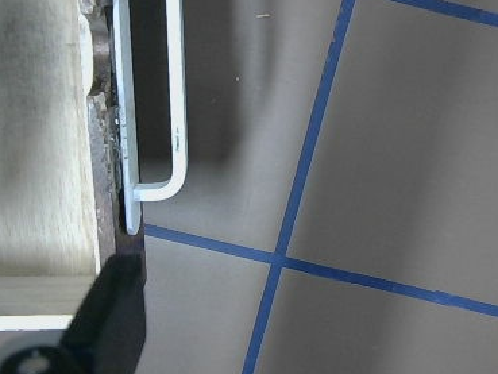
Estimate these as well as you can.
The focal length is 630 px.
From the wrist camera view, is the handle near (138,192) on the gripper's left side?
yes
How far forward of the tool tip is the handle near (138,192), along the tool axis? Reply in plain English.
In the gripper's forward direction, the gap from the tips to the handle near (138,192) measures 18.6 centimetres.
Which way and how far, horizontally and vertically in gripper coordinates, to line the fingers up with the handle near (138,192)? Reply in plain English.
The sideways and vertical offset from the gripper's axis to the handle near (138,192) is 9.8 centimetres to the left and 4.4 centimetres down.
